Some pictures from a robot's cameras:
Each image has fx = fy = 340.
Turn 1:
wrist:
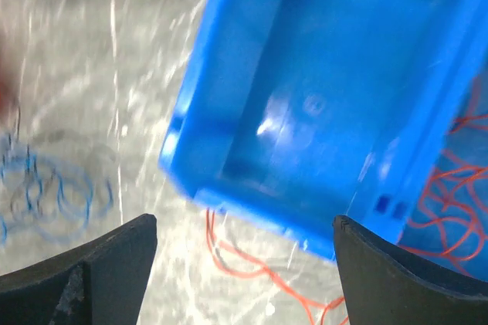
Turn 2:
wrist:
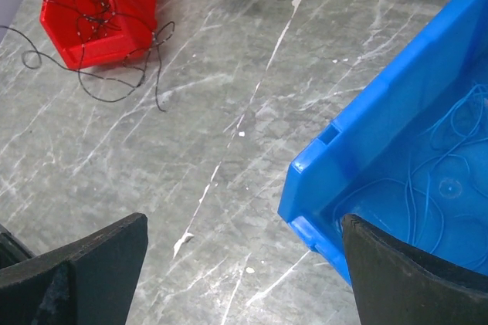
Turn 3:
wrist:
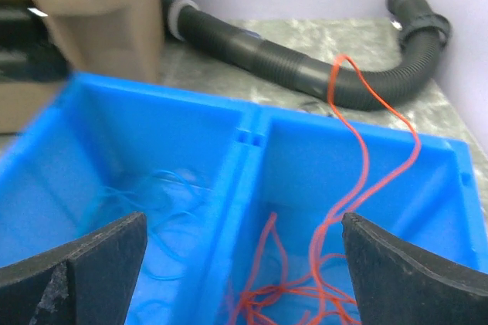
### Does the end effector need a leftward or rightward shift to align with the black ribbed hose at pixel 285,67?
right

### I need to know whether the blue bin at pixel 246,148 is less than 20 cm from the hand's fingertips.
yes

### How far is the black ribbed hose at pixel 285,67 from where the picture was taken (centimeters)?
41.5 cm

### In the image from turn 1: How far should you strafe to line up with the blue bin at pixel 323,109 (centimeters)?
right: 6.7 cm

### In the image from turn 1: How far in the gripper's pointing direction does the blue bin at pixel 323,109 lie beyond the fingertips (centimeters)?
16.2 cm

